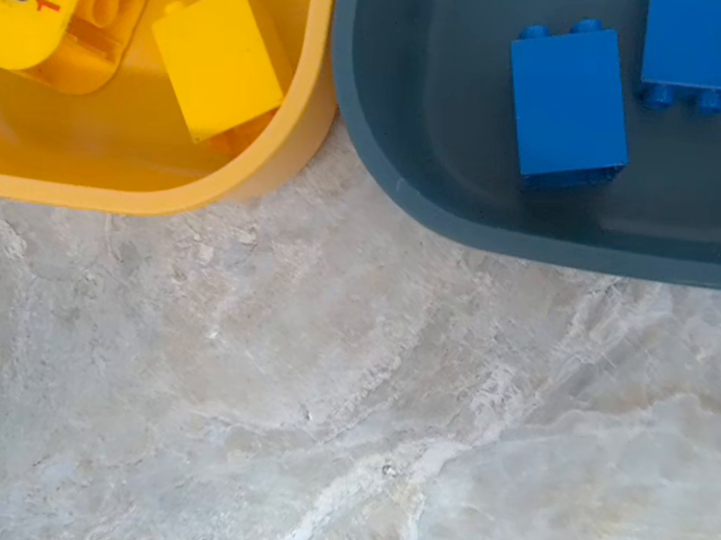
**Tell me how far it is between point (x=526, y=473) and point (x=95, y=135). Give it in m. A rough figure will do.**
Roughly 0.19m.

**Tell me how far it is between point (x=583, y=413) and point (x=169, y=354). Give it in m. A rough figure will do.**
Roughly 0.15m.

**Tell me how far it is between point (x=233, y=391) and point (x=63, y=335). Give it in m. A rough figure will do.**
Roughly 0.07m.

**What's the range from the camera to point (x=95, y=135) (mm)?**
I'd say 269mm.

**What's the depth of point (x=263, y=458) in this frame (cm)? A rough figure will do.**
Its depth is about 26cm.

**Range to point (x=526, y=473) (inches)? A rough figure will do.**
Looks like 9in.

